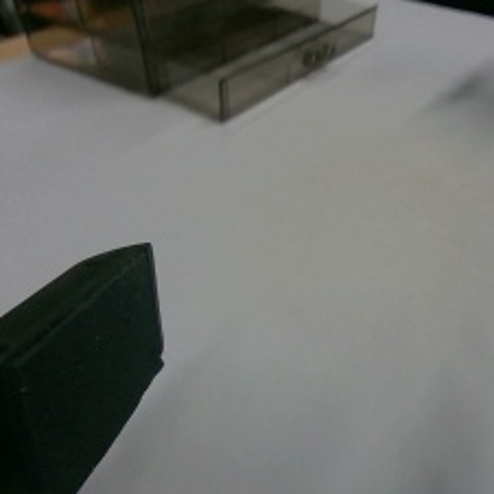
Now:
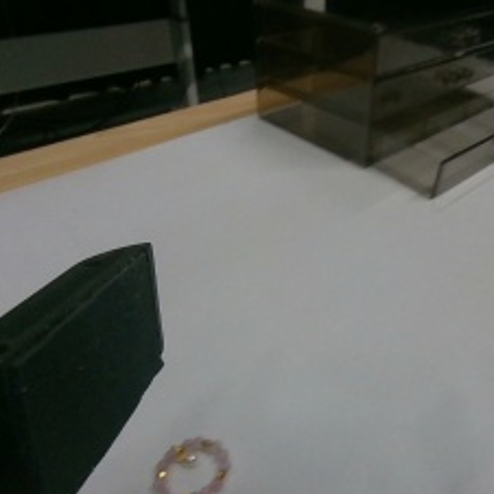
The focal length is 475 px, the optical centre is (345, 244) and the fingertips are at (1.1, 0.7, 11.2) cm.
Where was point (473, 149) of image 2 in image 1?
[263, 64]
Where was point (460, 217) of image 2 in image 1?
[256, 140]
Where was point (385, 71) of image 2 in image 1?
out of view
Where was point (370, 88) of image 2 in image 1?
[131, 6]
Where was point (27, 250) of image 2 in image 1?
out of view
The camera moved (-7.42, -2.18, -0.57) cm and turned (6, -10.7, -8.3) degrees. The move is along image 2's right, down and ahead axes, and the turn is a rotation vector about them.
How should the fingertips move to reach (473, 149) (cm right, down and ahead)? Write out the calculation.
Same point in image 1: (263, 64)
Lens distortion: small
With the camera's turn undone = (263, 64) rotated by (-6, 10.7, 8.3) degrees = (376, 117)
Parallax in x = 376 - 473 = -97 px
Pixels from centre = 376 - 345 = 31 px
Depth = (focal length * move right - pixels from centre * move ahead) / parallax = (475 * (-7.42) - 31 * (-0.57)) / (-97) = (-3524.5 - (-17.67)) / (-97) = -3506.83 / (-97) = 36.2 cm
Right of the camera = (x - centre x) * depth / focal length = (473 - 345) * 36.2 / 475 = 9.8 cm
Down from the camera = (y - centre y) * depth / focal length = (149 - 244) * 36.2 / 475 = -7.2 cm
Offset = (right, down, depth) - fingertips = (9.8, -7.2, 36.2) - (1.1, 0.7, 11.2) = (8.7, -7.9, 25.0) cm
Would closing now pinch that exact spot? no
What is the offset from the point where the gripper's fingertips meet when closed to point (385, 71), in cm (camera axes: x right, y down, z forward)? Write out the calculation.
Same point in image 1: out of view, so can't triangulate
Depth by eye: about 34.2 cm
Right of the camera = (x - centre x) * depth / focal length = (385 - 345) * 34.2 / 475 = 2.9 cm
Down from the camera = (y - centre y) * depth / focal length = (71 - 244) * 34.2 / 475 = -12.5 cm
Offset = (right, down, depth) - fingertips = (2.9, -12.5, 34.2) - (1.1, 0.7, 11.2) = (1.8, -13.2, 23.0) cm
Would closing now pinch that exact spot? no
